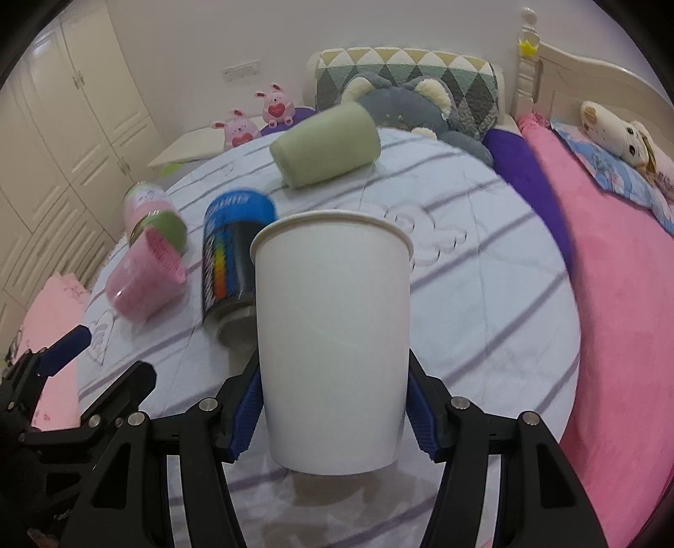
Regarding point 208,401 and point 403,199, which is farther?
point 403,199

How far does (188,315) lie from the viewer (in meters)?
0.20

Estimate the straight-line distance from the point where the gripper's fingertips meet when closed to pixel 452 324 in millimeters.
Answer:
85

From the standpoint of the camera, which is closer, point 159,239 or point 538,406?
point 538,406

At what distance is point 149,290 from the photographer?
175 millimetres

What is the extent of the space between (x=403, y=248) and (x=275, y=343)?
2.40 inches

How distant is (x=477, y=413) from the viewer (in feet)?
0.22

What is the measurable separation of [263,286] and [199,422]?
0.178 feet

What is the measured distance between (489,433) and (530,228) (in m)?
0.22

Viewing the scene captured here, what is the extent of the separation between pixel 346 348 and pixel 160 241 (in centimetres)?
20.8

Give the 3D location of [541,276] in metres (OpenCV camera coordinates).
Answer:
(0.175, -0.010, 0.165)

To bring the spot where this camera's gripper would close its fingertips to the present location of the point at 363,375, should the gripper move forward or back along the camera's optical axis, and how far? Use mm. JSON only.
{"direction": "back", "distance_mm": 48}

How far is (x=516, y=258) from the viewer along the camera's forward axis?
7.02 inches

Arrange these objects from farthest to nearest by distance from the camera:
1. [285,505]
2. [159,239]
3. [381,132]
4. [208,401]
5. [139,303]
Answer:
[381,132]
[159,239]
[139,303]
[285,505]
[208,401]

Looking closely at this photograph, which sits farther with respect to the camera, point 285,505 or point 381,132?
point 381,132

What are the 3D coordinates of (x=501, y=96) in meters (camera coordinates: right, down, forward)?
(0.571, -0.647, 0.550)

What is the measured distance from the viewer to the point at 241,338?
15.0cm

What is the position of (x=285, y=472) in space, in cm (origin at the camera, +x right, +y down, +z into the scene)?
(-2.8, 11.0, 12.5)

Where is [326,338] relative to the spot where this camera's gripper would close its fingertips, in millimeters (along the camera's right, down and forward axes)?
(-3, -21, -47)

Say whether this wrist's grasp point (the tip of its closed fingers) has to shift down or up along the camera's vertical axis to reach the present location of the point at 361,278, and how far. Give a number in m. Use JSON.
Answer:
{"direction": "up", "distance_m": 0.040}

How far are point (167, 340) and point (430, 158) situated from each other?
1.105 feet

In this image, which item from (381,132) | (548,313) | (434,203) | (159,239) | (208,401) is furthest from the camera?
(381,132)

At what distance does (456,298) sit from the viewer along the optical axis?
169 millimetres

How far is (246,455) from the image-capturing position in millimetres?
132

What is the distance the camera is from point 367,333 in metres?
0.08

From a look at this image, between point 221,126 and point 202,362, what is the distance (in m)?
0.65

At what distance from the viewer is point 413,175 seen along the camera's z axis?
0.25 meters
